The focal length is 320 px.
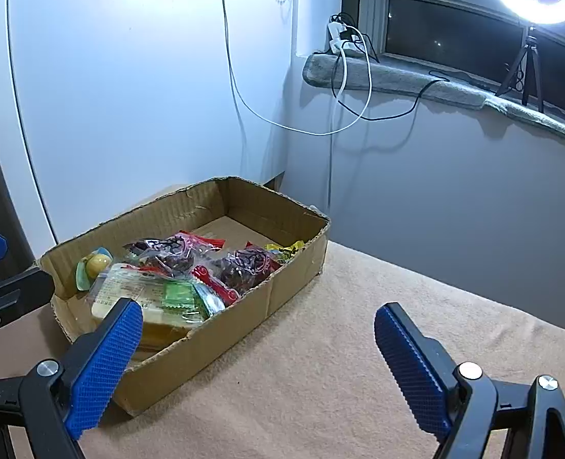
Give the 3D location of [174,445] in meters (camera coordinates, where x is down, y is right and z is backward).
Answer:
(0.156, -0.073, -0.176)

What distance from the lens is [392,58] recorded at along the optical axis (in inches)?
47.10

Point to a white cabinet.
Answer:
(131, 99)

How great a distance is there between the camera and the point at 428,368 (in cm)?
7.5

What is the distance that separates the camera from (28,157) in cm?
27.3

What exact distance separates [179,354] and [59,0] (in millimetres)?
387

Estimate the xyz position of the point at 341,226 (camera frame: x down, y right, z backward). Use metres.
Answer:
(-0.008, 0.158, -0.843)

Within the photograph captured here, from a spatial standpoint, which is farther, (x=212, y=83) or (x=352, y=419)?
(x=212, y=83)

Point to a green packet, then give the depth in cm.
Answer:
(180, 304), 22.9 cm

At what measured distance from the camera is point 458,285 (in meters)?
0.722

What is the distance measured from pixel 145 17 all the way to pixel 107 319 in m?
0.422

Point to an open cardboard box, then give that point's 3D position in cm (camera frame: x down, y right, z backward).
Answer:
[295,273], at (3.9, 1.2, -28.1)

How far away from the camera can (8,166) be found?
0.803ft

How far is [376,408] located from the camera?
0.215 m

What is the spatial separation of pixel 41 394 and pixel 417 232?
30.83 inches

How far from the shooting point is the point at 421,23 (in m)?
1.056

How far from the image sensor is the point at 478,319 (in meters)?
0.290

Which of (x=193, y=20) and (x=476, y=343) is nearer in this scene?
(x=476, y=343)

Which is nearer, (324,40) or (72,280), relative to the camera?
(72,280)

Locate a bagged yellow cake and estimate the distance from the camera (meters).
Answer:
[141,288], 0.244 meters

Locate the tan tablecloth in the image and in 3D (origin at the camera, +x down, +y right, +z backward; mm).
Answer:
[357, 406], at (140, 61, -217)

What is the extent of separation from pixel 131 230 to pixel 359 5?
4.329 ft
